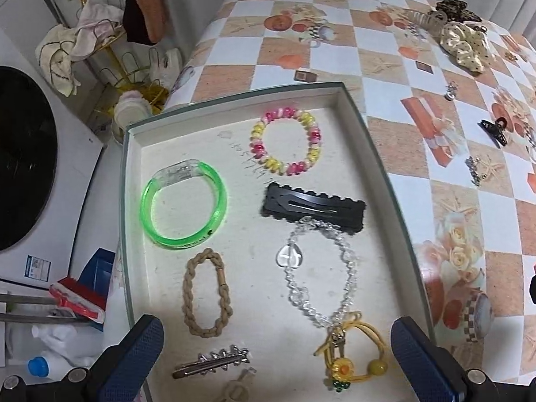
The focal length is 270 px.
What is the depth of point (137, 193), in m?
0.222
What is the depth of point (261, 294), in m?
0.203
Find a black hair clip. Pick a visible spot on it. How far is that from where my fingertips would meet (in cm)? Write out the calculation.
Where the fingertips would meet: at (276, 310), depth ≈ 13.1 cm
Black hair clip: at (313, 207), depth ≈ 21.4 cm
Ahead = object depth - fingertip depth = 21.4 - 13.1 = 8.3 cm
Right of the fingertips ≈ 3.0 cm
Down from the fingertips ≈ -6.0 cm
Straight-line distance = sqrt(ahead^2 + right^2 + down^2) = sqrt(8.3^2 + 3.0^2 + (-6.0)^2) = 10.7 cm
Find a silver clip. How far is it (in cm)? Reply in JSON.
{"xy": [212, 364], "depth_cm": 19.0}
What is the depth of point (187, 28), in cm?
66.5
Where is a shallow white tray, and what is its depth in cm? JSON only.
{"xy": [355, 114], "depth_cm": 21.4}
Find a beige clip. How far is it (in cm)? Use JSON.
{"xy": [231, 397], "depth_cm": 18.4}
